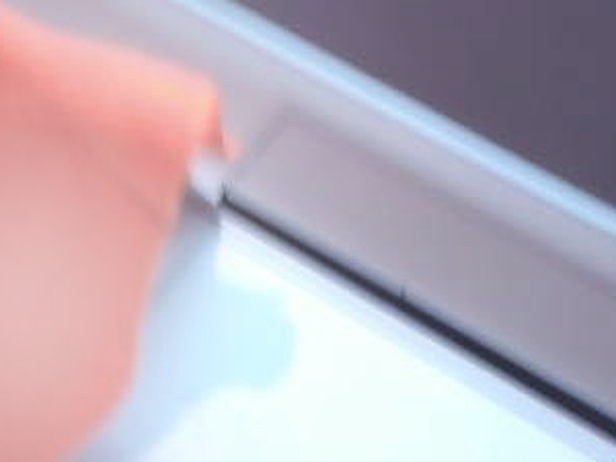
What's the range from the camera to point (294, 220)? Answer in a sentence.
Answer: The distance between the lens and point (294, 220) is 542 mm.
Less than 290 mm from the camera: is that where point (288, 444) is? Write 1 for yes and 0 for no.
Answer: 0
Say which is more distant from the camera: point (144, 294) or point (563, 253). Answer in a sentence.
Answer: Measured from the camera, the farther of point (144, 294) and point (563, 253) is point (563, 253).
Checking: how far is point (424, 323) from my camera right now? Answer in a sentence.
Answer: The image puts point (424, 323) at a depth of 518 mm.
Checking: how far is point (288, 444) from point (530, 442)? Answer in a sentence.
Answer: Point (530, 442) lies at a distance from point (288, 444) of about 127 mm.
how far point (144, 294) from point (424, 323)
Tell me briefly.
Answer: Straight-line distance, point (144, 294) to point (424, 323): 213 mm.
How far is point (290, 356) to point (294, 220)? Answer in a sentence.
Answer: Point (290, 356) and point (294, 220) are 87 mm apart.
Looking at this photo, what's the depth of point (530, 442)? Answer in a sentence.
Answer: The range from the camera to point (530, 442) is 488 mm.
